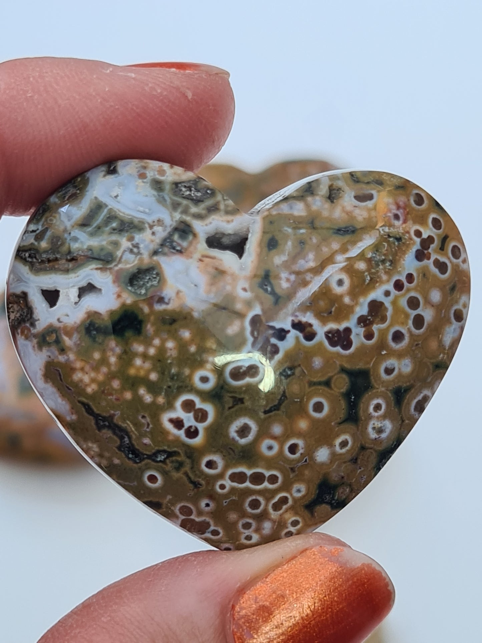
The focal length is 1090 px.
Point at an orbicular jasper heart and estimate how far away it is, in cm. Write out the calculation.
Location: (238, 337)
Opposite edges: (10, 325), (457, 344)
Size in the image = sqrt((457 - 10)^2 + (344 - 325)^2) = 447 px
Real size: about 4.6 cm
Depth = focal length * real size / size in the image = 1090 * 4.6 / 447 = 11.2 cm
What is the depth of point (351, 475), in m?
0.12
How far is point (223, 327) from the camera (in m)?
0.11
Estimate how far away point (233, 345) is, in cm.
11.0
